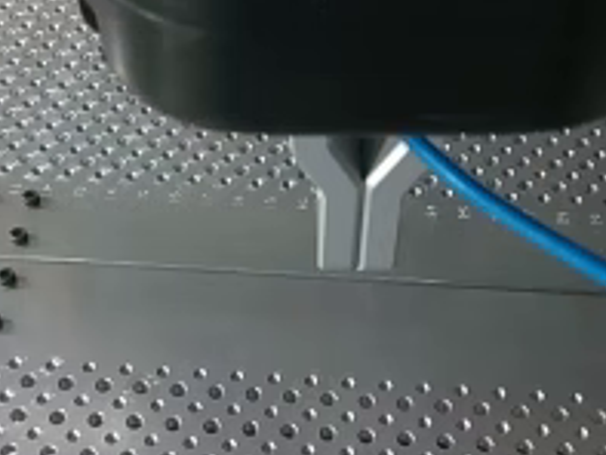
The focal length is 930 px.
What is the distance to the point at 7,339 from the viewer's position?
1.675 feet

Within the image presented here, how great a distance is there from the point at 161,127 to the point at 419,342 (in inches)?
8.96

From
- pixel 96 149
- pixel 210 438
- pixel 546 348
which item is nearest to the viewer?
pixel 210 438

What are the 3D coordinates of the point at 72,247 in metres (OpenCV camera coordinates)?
(-0.137, 0.012, 0.551)

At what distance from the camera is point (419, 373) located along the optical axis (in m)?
0.505

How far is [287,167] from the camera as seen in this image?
1.957 feet

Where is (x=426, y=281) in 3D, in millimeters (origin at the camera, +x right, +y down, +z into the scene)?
(71, 31, 544)

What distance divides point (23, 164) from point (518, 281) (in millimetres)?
315

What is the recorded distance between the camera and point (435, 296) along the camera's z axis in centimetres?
53.8

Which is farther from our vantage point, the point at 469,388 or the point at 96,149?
the point at 96,149

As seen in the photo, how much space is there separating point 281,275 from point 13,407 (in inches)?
6.44

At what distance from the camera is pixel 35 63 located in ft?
2.146

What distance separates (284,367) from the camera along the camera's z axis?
1.655 feet

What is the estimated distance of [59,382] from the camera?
19.48 inches

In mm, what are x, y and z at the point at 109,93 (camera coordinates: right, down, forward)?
(-133, -92, 637)

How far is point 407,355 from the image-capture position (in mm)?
512

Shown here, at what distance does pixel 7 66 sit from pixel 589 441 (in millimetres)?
449

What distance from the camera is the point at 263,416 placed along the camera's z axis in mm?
486

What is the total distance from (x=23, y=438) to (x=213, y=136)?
232 mm

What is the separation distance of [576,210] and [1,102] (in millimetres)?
383

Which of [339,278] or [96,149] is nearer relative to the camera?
[339,278]

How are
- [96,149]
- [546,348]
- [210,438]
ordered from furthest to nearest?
[96,149]
[546,348]
[210,438]

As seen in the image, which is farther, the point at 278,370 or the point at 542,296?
the point at 542,296
